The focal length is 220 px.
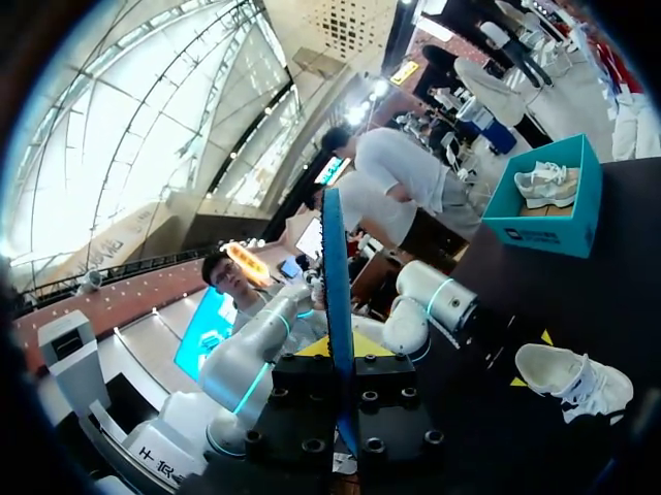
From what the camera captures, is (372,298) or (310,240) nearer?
(372,298)

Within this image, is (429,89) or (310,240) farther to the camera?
(310,240)

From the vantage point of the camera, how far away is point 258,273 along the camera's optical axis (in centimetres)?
489.0

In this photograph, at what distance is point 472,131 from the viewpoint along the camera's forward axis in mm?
3603

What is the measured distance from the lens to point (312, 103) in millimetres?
5227

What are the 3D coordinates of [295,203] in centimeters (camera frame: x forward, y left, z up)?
(740.0, 175.4, 176.8)

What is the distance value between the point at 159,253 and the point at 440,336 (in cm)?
566.9

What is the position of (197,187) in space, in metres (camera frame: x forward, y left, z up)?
(4.174, 3.554, 1.602)

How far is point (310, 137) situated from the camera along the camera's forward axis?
589.9 cm

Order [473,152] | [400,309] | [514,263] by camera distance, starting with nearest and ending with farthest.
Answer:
[400,309] → [514,263] → [473,152]

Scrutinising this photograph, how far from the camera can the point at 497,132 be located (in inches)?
82.12

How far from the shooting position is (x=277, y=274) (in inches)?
217.44

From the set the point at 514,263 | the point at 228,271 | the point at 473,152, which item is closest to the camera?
the point at 514,263

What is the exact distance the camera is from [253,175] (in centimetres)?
574.9

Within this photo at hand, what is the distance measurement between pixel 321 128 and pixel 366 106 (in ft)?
5.092

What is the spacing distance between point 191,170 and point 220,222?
196.6cm

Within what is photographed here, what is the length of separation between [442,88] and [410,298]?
221.30 inches

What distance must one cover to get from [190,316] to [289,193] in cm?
555.5

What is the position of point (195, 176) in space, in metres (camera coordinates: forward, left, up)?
(3.960, 3.494, 1.795)

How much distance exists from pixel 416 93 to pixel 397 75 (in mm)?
768

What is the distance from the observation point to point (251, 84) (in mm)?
3594

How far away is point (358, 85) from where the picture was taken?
16.313 feet

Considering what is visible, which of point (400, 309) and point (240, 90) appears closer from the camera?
point (400, 309)
